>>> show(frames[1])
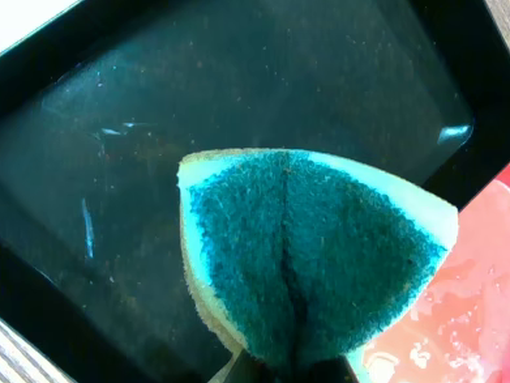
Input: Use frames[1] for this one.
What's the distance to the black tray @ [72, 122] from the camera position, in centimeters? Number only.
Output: 20.9
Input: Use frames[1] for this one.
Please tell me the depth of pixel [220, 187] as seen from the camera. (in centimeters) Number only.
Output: 8.0
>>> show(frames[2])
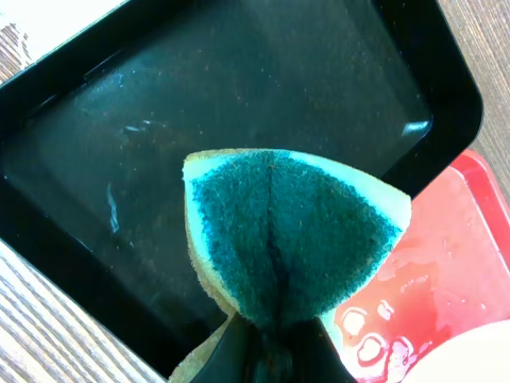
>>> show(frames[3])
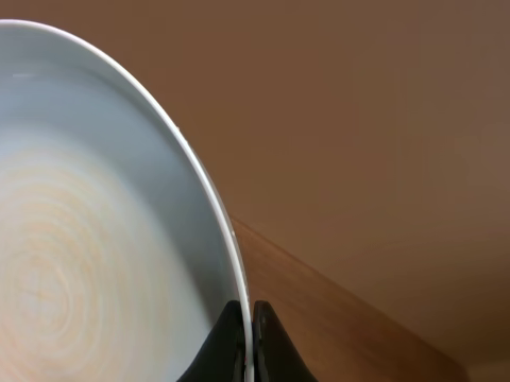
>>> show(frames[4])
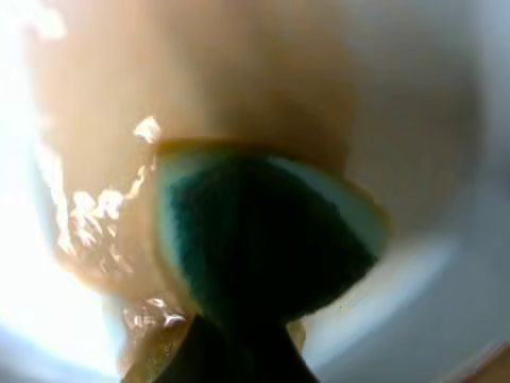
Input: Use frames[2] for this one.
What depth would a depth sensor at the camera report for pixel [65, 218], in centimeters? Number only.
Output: 20.6
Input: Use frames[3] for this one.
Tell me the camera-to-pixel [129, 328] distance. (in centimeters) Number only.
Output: 12.1
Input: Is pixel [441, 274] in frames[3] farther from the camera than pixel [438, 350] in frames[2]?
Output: yes
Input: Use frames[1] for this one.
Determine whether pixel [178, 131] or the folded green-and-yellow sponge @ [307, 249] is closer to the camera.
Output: folded green-and-yellow sponge @ [307, 249]
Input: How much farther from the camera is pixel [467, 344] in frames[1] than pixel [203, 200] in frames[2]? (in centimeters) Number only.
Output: 20.3
